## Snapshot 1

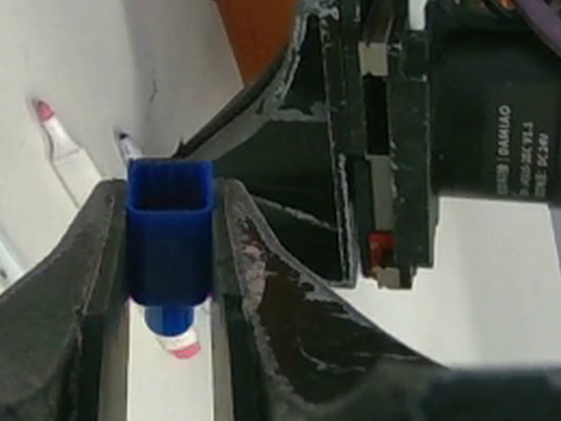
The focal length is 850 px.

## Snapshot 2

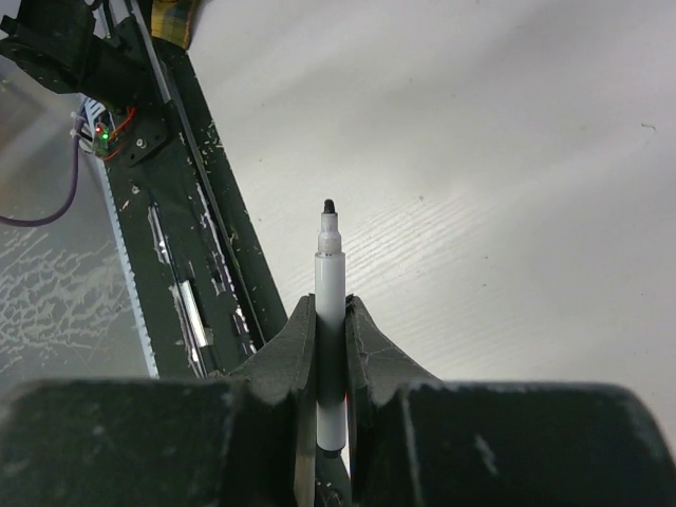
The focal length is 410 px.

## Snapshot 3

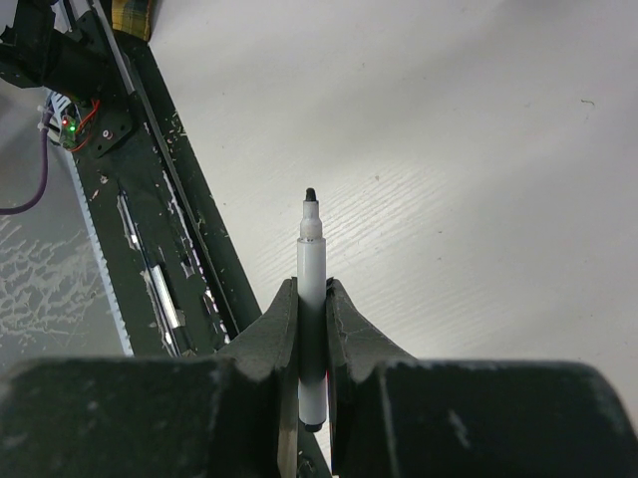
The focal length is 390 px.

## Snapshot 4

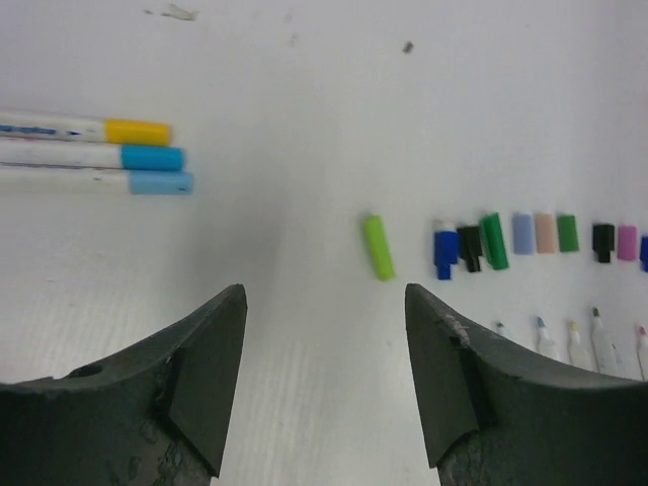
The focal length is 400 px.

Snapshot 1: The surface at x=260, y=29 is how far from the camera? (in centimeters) 33.9 centimetres.
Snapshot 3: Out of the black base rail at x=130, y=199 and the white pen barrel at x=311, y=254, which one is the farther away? The black base rail.
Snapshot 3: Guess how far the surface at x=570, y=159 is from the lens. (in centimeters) 27.5 centimetres.
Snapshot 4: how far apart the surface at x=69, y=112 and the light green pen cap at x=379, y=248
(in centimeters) 18.4 centimetres.
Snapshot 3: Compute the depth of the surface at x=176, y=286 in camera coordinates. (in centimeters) 39.5 centimetres.
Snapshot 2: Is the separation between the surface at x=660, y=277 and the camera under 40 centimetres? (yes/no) Yes.
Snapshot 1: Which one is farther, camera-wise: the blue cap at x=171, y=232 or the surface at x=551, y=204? The surface at x=551, y=204.
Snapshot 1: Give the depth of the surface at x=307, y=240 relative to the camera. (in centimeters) 27.4 centimetres.
